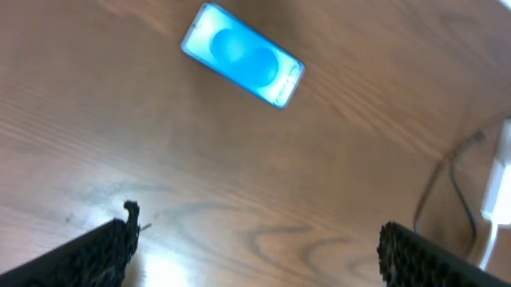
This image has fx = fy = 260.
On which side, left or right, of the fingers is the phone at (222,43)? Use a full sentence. For alignment with the phone at (222,43), the direction of travel is left.
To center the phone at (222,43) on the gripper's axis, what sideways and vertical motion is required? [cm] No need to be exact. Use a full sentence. To center the phone at (222,43) on the tool axis, the gripper moves 5 centimeters left and 4 centimeters up.
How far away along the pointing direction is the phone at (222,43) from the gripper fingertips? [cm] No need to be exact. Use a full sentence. Moving straight along its axis, the tool tip reaches the level of the phone at (222,43) after 29 centimeters.
